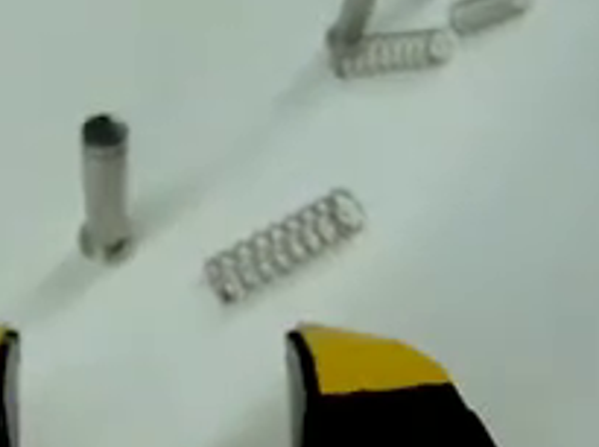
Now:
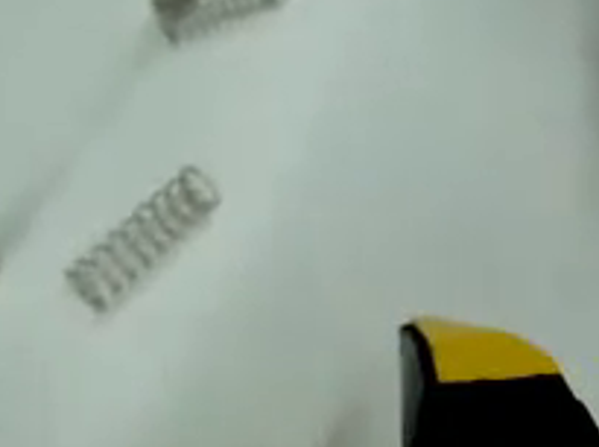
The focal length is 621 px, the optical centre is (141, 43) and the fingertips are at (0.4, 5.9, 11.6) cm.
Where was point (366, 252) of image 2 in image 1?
[476, 309]
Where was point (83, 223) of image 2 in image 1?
[232, 219]
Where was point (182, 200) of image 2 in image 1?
[327, 219]
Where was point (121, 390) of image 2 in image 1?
[232, 384]
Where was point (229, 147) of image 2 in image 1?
[379, 180]
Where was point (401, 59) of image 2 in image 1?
[539, 140]
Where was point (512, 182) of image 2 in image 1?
out of view
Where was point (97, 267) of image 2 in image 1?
[236, 262]
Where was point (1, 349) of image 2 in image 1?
[129, 321]
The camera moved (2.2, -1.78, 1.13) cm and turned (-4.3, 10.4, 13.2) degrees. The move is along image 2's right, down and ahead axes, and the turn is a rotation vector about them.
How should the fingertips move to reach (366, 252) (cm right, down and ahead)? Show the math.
In image 1: (476, 309)
Lens distortion: too large to triangulate
Depth by eye ≈ 18.2 cm
Right of the camera ≈ 7.2 cm
Down from the camera ≈ 6.7 cm
From the fingertips = (right, down, depth) − fingertips = (7.2, 6.7, 18.2) − (0.4, 5.9, 11.6) = (6.8, 0.8, 6.6) cm
If I closed now, would that point be between the fingertips? no
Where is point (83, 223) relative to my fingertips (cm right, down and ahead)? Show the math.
In image 1: (232, 219)
Lens distortion: too large to triangulate
Depth by eye ≈ 18.9 cm
Right of the camera ≈ -1.8 cm
Down from the camera ≈ 5.7 cm
From the fingertips = (right, down, depth) − fingertips = (-1.8, 5.7, 18.9) − (0.4, 5.9, 11.6) = (-2.2, -0.2, 7.3) cm
If I closed now, would that point be between the fingertips? no
